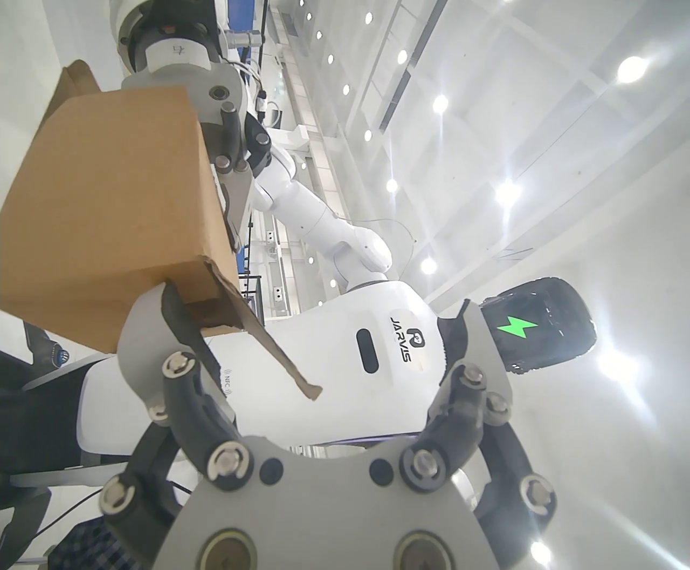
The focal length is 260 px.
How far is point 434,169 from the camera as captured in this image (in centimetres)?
462.1

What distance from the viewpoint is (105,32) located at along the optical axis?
159.8cm

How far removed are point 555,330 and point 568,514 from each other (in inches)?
166.47

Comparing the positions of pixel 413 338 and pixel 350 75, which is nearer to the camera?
pixel 413 338

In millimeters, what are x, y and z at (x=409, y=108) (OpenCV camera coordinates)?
(1525, -3453, 4793)

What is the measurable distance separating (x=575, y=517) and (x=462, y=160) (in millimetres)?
5070

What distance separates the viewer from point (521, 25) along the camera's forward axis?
3.06 metres

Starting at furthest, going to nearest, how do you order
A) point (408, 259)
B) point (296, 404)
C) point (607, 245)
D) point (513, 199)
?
point (408, 259) → point (513, 199) → point (607, 245) → point (296, 404)

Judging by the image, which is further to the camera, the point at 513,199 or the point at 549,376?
the point at 513,199

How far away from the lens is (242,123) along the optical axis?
150 mm

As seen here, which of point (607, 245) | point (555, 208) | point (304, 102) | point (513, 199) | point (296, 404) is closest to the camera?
point (296, 404)

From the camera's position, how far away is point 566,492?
9.095 feet

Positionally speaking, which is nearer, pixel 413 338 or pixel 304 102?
pixel 413 338

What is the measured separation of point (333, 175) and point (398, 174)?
192.9 centimetres

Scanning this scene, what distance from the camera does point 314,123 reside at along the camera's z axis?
6.82 m

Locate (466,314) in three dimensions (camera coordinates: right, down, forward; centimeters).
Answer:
(5.6, 1.0, 10.4)

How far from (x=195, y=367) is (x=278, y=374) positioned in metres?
0.34

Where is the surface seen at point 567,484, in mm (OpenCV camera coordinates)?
(2844, 2323, 2783)

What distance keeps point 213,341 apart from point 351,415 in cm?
26.4

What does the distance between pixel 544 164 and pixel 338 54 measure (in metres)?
5.46

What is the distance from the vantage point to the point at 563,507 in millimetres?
2762

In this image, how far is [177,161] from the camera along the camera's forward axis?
99 millimetres

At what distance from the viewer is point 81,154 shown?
93 mm
